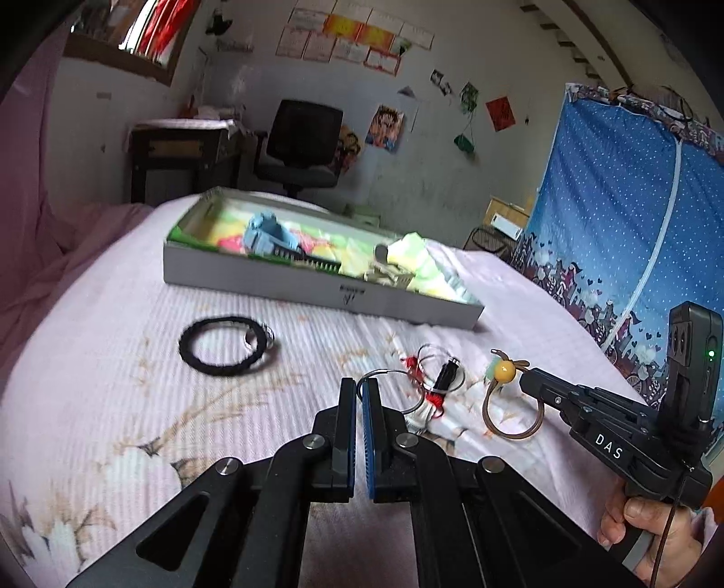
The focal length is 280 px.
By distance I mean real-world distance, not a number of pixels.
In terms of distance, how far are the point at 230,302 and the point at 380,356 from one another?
12.8 centimetres

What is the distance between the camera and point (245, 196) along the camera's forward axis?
38.5cm

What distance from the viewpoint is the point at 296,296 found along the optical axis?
234 mm

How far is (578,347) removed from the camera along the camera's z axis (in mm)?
409

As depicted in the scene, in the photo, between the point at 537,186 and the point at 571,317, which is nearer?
the point at 571,317

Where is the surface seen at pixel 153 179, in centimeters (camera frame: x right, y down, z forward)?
(-93.9, -62.6, 91.1)

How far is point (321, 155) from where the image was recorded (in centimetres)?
166.3

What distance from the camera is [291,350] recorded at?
0.179m

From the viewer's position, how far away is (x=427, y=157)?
2105 mm

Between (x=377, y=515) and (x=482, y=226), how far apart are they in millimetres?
1883

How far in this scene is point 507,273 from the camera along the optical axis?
0.706 meters

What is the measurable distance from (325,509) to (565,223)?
1513mm

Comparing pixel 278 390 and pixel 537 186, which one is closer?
pixel 278 390

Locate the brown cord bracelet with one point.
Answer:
(512, 416)

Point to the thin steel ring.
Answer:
(385,376)

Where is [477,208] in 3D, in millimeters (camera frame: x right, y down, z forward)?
(1215, -1094, 2517)

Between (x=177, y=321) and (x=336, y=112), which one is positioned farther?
(x=336, y=112)

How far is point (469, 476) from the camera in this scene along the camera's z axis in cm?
6.3

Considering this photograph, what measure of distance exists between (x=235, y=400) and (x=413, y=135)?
2457 millimetres
